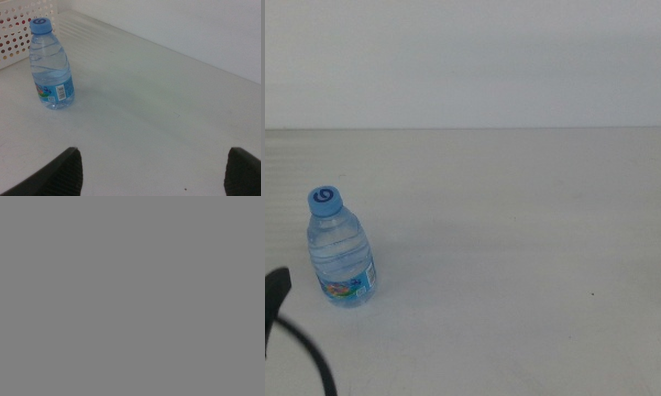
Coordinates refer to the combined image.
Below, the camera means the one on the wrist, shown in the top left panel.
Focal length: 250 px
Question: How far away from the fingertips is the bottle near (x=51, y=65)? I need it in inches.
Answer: 13.3

